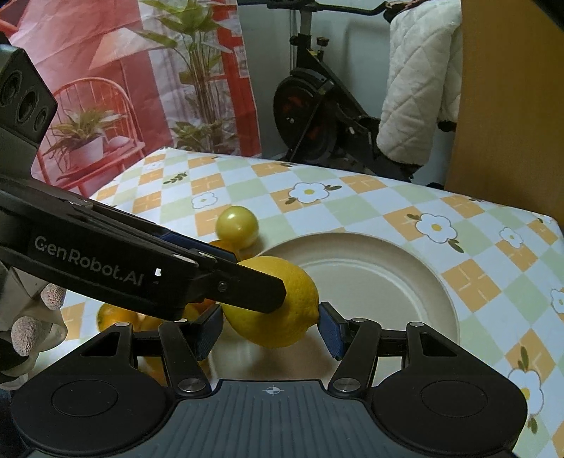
**Could you work out the distance between the apple @ (237, 226) and the spot at (373, 217)?
Options: 10.1 cm | 16.3 cm | 6.2 cm | 26.3 cm**
16.3 cm

**Tell me which of the spot at (121, 202) and the apple @ (237, 226) is more distant from the lens.
Options: the spot at (121, 202) | the apple @ (237, 226)**
the spot at (121, 202)

**Give the depth of the spot at (373, 217) relative to the camera.
Options: 30.2 cm | 58.7 cm**
30.2 cm

**How much distance separates the camera from the spot at (197, 92)?
Options: 181.3 cm | 40.7 cm | 85.9 cm**
85.9 cm

**How far is the spot at (315, 65) from where the picture was taken?
Options: 91.7 cm | 34.3 cm | 21.0 cm | 56.1 cm**
91.7 cm

**What's the length of the vector from the spot at (315, 65) to the spot at (308, 312)?
Options: 257.0 cm | 75.1 cm | 113.1 cm | 170.5 cm**
113.1 cm

